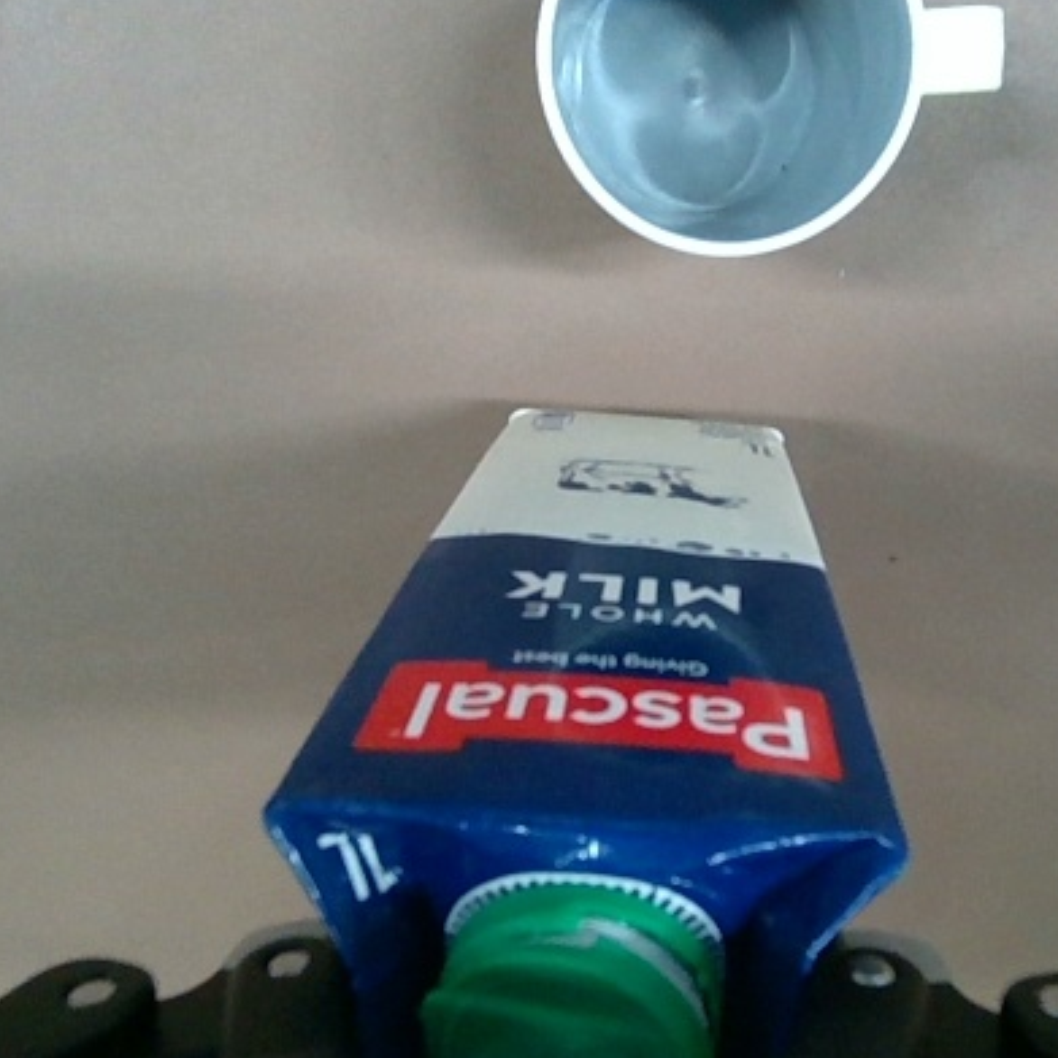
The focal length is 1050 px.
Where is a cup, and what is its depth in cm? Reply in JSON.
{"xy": [742, 47], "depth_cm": 29.8}
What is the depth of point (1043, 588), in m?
0.368
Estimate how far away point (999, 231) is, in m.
0.327
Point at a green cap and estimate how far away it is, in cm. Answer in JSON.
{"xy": [572, 1007], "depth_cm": 10.5}
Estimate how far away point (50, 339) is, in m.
0.323
